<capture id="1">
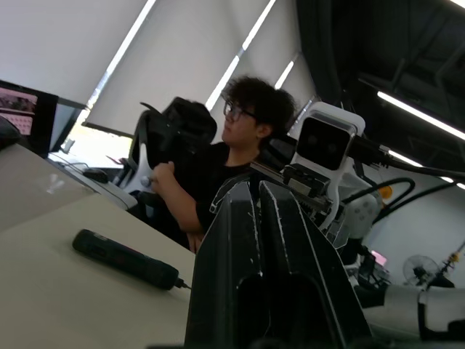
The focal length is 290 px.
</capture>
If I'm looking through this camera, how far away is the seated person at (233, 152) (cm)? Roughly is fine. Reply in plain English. About 109 cm from the camera.
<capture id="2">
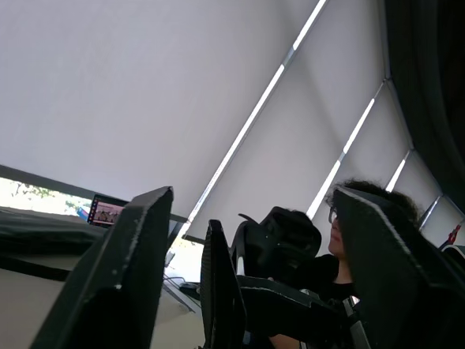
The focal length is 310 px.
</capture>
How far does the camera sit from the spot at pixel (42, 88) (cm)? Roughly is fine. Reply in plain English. Depth: 74 cm.
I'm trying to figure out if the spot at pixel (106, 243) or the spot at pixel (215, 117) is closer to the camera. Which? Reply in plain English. I'd say the spot at pixel (106, 243).
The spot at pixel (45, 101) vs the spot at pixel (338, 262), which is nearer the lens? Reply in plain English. The nearer one is the spot at pixel (338, 262).
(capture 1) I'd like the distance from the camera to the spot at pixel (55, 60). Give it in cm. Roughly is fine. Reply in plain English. Approximately 107 cm.
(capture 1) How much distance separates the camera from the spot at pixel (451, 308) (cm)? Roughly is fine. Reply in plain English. I'd say 28 cm.
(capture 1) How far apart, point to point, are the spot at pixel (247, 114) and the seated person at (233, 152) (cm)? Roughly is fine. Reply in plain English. approx 16 cm
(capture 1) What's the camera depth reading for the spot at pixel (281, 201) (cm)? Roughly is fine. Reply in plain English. Around 8 cm.
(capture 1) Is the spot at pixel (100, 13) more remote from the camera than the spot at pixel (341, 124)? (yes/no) yes
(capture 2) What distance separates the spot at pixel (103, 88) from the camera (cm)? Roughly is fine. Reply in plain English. About 87 cm.
